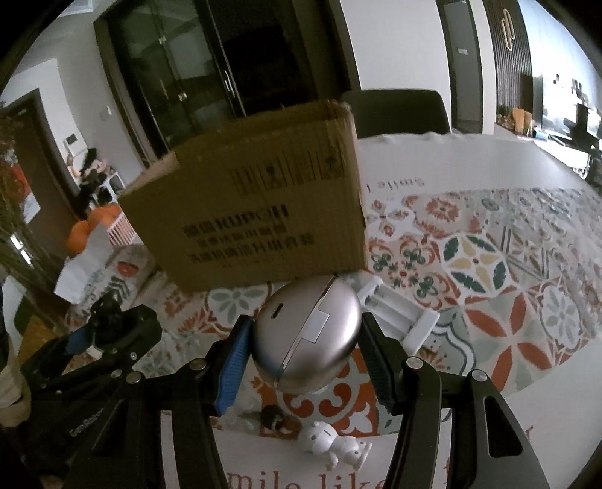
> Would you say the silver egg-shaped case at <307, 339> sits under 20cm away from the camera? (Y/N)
Y
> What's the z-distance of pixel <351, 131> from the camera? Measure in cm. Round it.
around 14cm
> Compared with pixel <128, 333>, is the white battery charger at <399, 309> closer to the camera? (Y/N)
N
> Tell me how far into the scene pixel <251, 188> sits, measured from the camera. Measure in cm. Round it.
around 17cm
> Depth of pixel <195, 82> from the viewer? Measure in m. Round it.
around 1.04m
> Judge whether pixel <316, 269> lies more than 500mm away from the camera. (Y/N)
N
